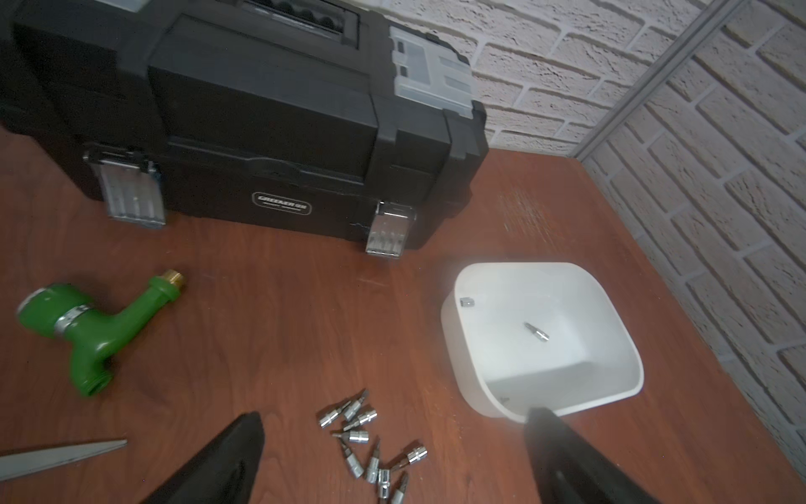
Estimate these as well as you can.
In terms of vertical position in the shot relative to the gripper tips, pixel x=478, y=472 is further down.
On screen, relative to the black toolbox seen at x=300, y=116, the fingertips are lower.
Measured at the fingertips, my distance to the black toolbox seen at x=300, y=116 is 8.9 inches.
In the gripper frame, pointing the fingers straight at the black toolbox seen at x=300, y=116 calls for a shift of 3.1 inches left and 3.2 inches up.
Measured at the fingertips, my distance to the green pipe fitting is 11.4 inches.
